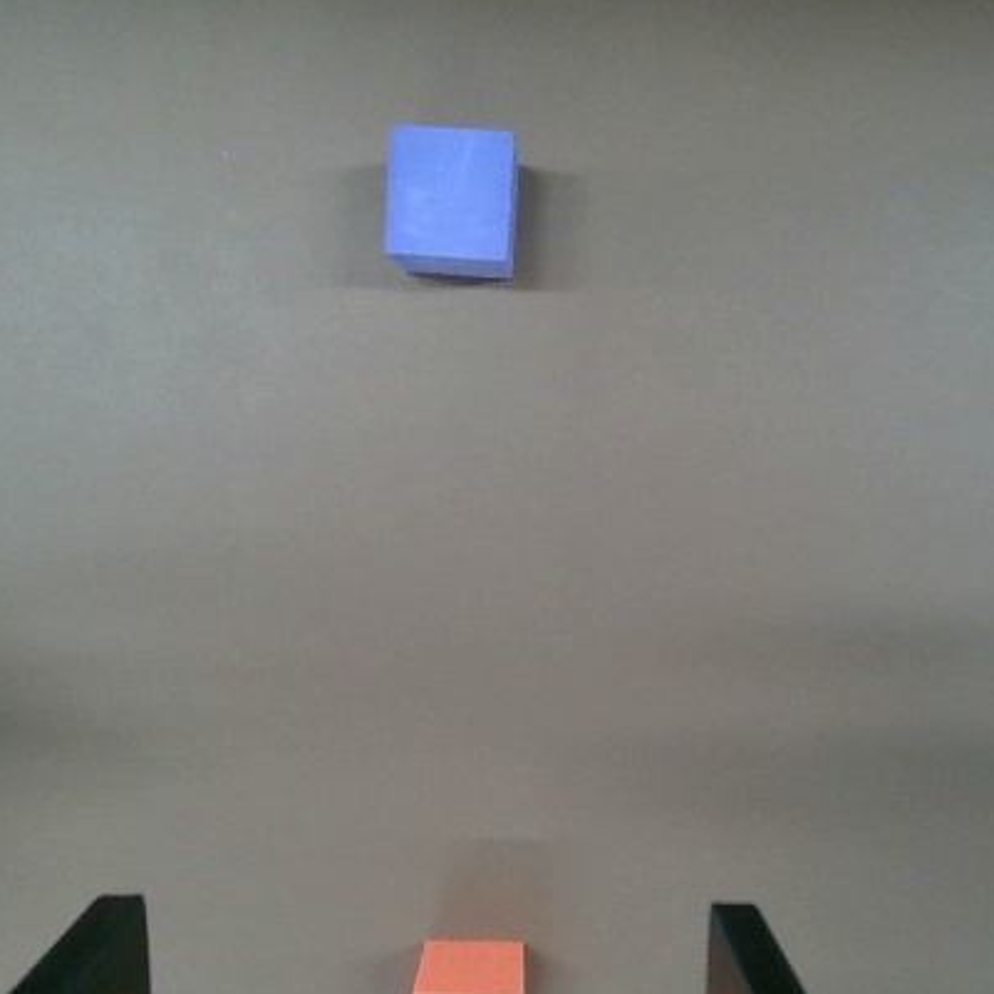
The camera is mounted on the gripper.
- How much distance separates the camera from the blue block at pixel (452, 177)? Answer in a sentence.
- Relative to the camera, the blue block at pixel (452, 177) sits at a depth of 45.8 centimetres.
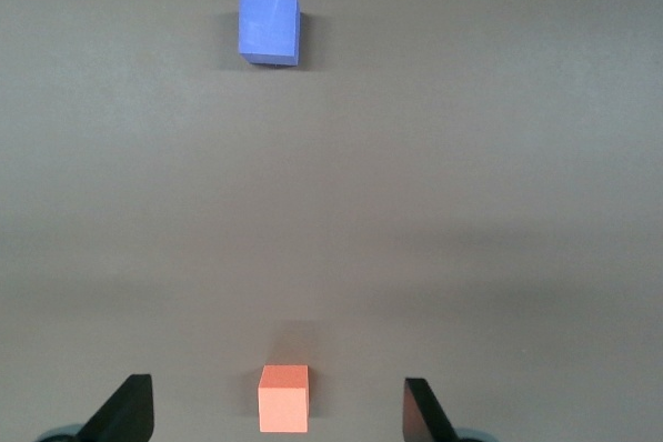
- How much distance separates the camera from the blue block at pixel (269, 17)? Answer in a sentence.
- Relative to the camera, the blue block at pixel (269, 17) sits at a depth of 44.4 centimetres.
